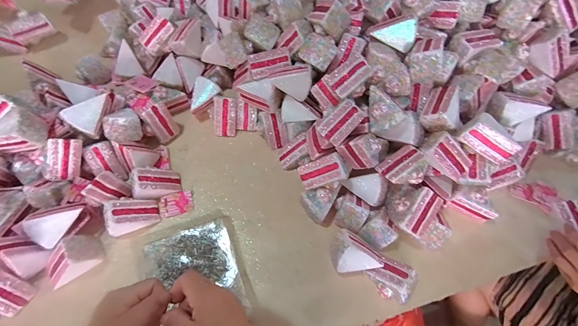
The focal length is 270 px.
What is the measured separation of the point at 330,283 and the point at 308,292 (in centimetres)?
4.6

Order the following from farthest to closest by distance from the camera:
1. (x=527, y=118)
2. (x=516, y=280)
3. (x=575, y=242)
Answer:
(x=516, y=280), (x=527, y=118), (x=575, y=242)

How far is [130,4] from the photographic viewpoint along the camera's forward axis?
0.85 meters

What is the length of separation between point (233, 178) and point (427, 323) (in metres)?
1.34

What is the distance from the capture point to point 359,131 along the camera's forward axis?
53.7 cm

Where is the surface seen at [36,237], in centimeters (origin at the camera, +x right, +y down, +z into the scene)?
(-45.7, 13.4, 48.3)

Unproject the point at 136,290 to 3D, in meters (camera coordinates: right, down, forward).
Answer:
(-0.168, 0.141, 0.295)

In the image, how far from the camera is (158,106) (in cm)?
60.0

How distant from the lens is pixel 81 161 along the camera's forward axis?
558mm

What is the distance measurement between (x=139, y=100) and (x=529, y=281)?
43.73 inches

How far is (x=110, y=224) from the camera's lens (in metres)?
0.50

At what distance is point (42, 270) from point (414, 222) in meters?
0.70

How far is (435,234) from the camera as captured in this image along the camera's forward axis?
0.53 meters

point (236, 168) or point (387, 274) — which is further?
point (236, 168)

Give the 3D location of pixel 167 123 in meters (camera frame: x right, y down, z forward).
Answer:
(-0.283, -0.092, 0.622)

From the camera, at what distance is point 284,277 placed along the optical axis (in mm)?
521

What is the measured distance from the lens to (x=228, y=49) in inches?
23.89

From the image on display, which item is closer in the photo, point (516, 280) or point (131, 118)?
point (131, 118)

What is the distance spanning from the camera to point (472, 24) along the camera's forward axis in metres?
0.61

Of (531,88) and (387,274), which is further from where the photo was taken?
(531,88)

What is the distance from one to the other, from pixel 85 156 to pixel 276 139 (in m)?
0.41

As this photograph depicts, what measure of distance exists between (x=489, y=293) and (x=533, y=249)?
0.893 ft

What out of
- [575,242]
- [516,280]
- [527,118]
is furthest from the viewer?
[516,280]
